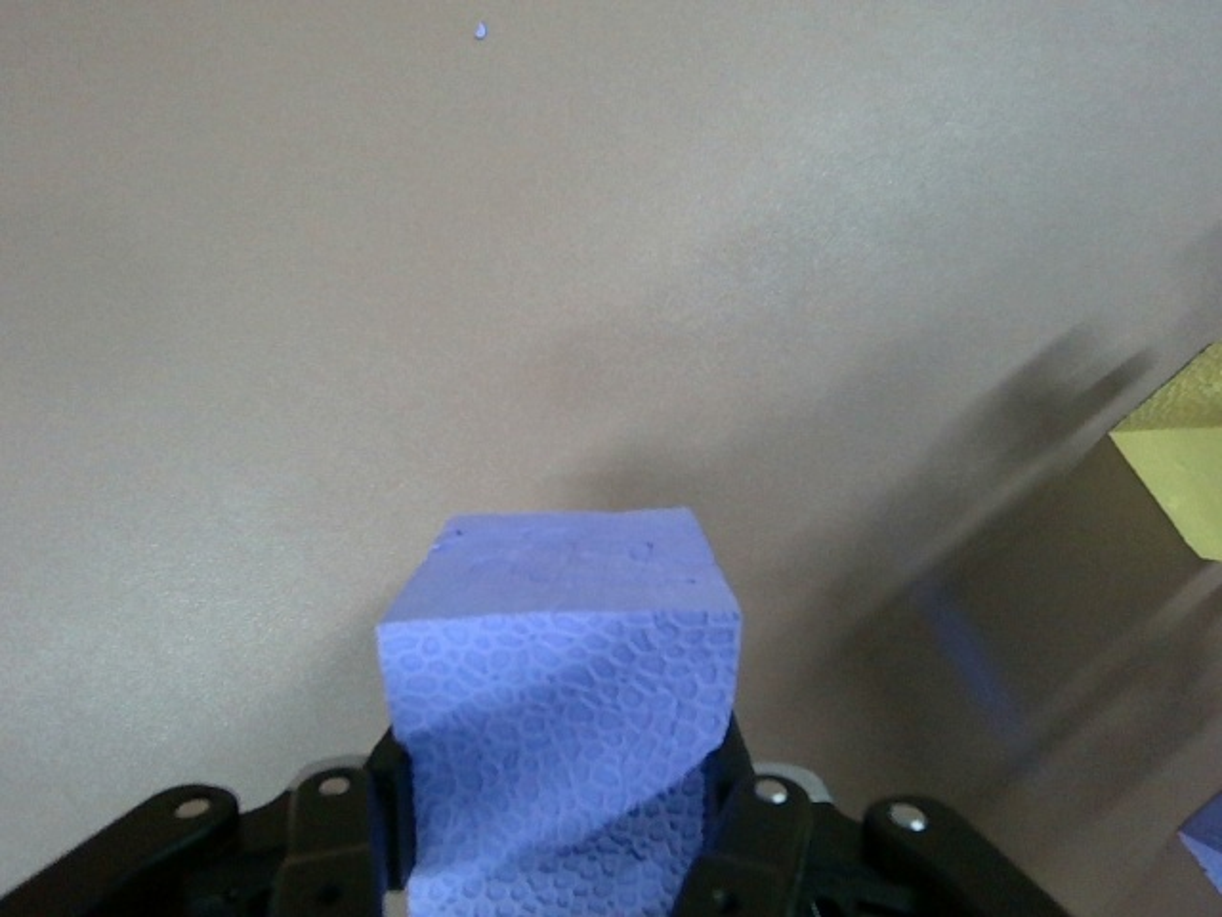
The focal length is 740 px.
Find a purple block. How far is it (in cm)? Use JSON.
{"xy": [558, 648], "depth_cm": 11.9}
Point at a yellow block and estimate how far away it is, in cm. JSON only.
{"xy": [1169, 438], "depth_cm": 25.7}
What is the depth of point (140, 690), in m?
0.242
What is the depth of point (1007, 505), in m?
0.276
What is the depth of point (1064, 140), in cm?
27.8
